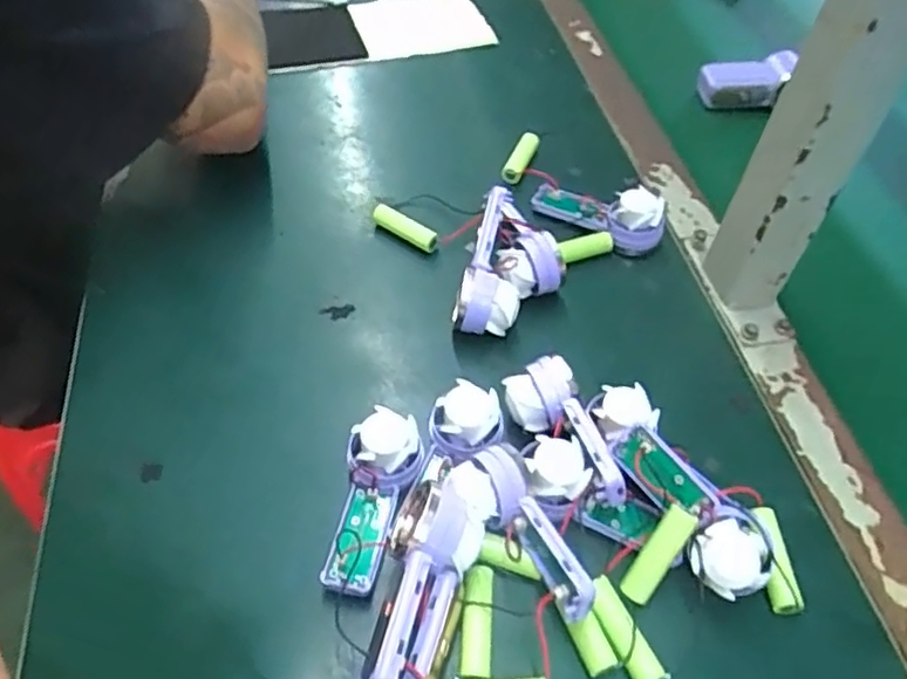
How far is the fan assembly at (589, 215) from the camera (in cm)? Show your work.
Edge pixels: (541, 184), (660, 242)
True size ≈ 9.5 cm
Apparent size = √((660 - 541)² + (242 - 184)²) = 132 px
Focal length ≈ 720 px
Distance from the camera = focal length · true size / apparent size = 720 · 9.5 / 132 = 51.8 cm
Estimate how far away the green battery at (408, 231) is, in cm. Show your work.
Edge pixels: (373, 210), (435, 245)
True size ≈ 5.0 cm
Apparent size = √((435 - 373)² + (245 - 210)²) = 71 px
Distance from the camera = focal length · true size / apparent size = 720 · 5.0 / 71 = 50.7 cm
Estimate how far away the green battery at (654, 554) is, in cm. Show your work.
Edge pixels: (689, 512), (630, 600)
True size ≈ 5.1 cm
Apparent size = √((689 - 630)² + (600 - 512)²) = 106 px
Distance from the camera = focal length · true size / apparent size = 720 · 5.1 / 106 = 34.6 cm
